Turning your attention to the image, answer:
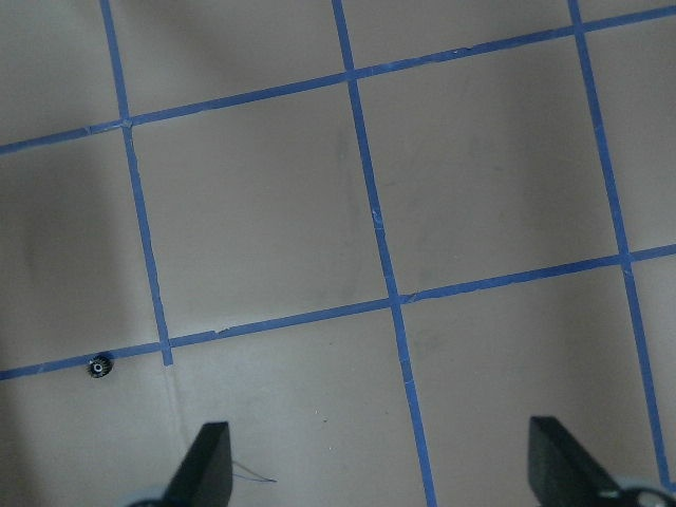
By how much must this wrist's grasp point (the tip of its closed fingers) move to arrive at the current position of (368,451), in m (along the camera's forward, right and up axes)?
(0.349, 0.017, -0.148)

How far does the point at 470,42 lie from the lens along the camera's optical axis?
0.503 metres

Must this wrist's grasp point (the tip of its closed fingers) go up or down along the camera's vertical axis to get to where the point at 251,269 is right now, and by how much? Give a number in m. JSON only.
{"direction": "up", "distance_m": 0.041}

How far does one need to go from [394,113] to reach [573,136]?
0.183 meters

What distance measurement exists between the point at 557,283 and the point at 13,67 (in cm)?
61.8

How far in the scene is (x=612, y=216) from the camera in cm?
49.8

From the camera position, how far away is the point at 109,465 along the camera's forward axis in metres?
0.521

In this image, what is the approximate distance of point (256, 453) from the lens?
51.4 centimetres

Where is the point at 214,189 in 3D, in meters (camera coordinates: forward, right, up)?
(0.515, -0.131, 0.067)

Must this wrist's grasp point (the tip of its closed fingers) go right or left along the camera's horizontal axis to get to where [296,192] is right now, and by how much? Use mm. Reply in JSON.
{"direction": "left", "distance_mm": 57}

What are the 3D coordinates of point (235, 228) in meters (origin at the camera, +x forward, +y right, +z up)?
(0.514, -0.110, 0.026)

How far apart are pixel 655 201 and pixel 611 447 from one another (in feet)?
0.834

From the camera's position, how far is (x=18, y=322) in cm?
52.5

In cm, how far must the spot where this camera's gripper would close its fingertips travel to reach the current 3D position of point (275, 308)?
36.2

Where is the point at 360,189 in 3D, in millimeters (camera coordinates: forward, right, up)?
(509, 21, 66)

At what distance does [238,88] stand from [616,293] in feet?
1.450

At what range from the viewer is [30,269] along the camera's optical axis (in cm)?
52.4

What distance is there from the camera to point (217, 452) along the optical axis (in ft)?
0.424

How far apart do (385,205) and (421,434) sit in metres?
0.240

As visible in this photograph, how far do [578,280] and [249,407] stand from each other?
0.362m

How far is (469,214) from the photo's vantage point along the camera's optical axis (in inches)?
19.84

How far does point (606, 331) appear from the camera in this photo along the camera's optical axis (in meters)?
0.498
